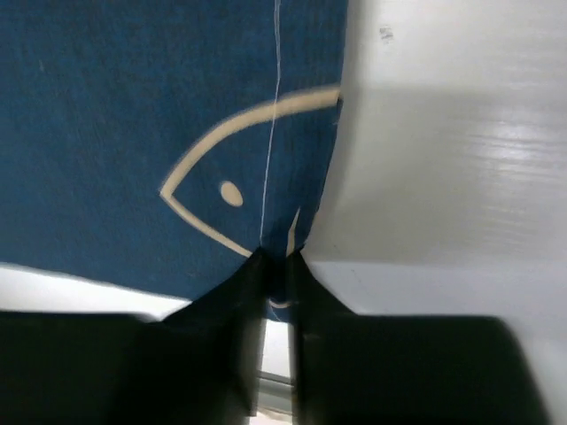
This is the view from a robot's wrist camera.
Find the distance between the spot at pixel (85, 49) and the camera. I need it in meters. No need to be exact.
0.11
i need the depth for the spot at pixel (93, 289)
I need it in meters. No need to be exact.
0.21
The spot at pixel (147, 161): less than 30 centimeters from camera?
Yes
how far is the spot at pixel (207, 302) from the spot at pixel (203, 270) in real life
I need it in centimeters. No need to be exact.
9
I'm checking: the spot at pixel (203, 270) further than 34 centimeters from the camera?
No
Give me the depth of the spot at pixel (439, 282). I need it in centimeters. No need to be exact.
14
